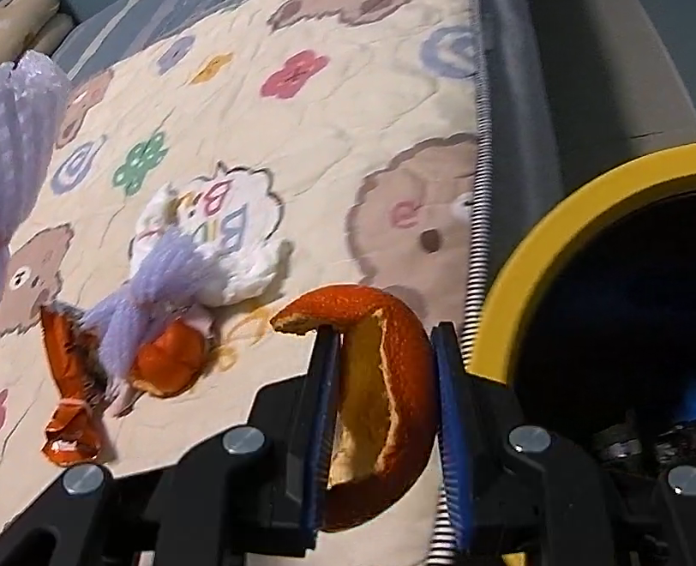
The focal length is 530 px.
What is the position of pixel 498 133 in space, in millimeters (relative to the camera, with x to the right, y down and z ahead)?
(127, -125, 421)

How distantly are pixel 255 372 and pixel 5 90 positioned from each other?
0.240 metres

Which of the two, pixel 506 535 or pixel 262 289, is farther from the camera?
pixel 262 289

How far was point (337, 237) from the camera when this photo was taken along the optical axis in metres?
0.377

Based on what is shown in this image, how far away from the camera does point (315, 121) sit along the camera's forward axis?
47.8 centimetres

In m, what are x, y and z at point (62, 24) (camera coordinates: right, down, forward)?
(-1.227, -1.021, 1.775)

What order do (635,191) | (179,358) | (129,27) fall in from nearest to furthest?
(635,191), (179,358), (129,27)

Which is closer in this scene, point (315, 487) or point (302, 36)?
point (315, 487)

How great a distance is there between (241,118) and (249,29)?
0.204 m

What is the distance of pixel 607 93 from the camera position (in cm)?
101.7

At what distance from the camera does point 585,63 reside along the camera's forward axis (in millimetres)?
1102

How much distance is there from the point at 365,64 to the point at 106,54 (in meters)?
1.083

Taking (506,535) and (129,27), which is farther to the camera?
(129,27)

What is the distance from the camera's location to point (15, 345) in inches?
21.15

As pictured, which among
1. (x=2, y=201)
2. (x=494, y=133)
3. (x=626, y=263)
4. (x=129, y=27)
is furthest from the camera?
(x=129, y=27)

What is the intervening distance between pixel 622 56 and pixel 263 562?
1.267 m

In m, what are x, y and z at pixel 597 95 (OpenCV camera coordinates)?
(0.558, -0.406, 1.028)

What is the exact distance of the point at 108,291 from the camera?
50.0 centimetres

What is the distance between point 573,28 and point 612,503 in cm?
143.2

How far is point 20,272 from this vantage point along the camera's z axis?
0.631 m

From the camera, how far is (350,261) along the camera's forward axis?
1.172 feet

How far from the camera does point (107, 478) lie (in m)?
0.073

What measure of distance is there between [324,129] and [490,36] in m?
0.225
